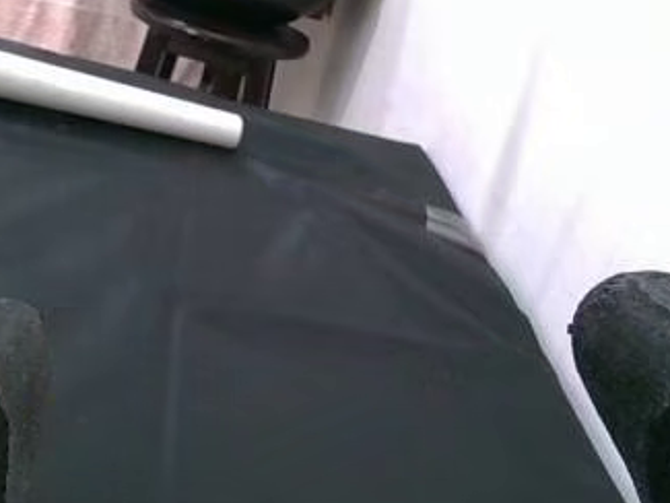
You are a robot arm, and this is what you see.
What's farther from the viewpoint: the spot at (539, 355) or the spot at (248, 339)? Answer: the spot at (539, 355)
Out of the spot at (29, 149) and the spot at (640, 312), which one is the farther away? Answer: I'd go with the spot at (29, 149).
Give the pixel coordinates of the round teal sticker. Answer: There isn't a round teal sticker in this view.
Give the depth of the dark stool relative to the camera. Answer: Maybe 115.6 cm.
